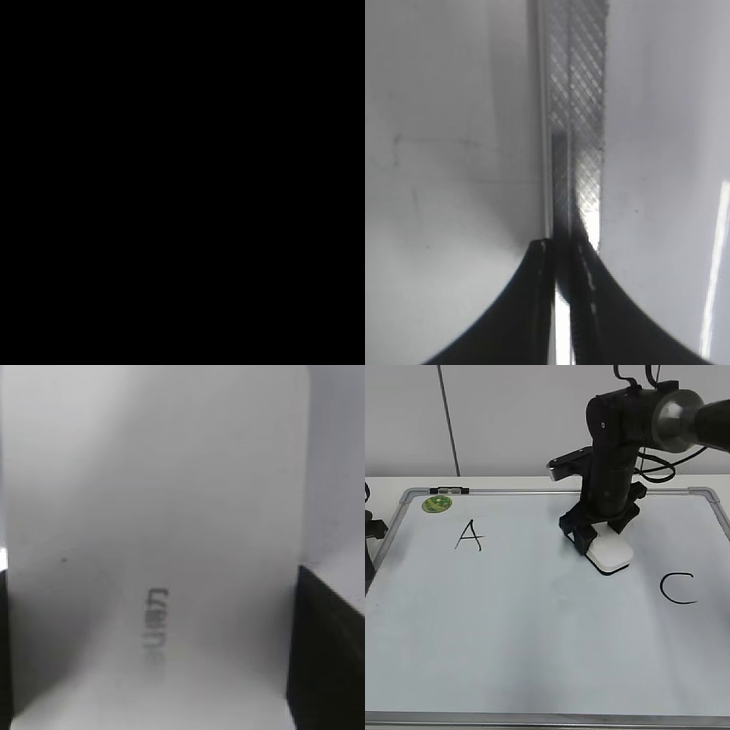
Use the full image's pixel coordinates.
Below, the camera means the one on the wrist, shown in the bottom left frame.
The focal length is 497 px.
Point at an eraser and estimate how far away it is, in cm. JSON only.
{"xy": [155, 503], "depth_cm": 10.4}
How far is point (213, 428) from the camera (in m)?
0.103
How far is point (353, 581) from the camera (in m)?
0.144
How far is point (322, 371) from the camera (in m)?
0.132
